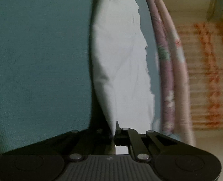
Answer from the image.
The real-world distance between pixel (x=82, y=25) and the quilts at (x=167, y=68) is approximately seventy-eight centimetres.
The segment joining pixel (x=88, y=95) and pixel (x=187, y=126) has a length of eighty-four centimetres.
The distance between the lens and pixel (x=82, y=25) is twelve centimetres.
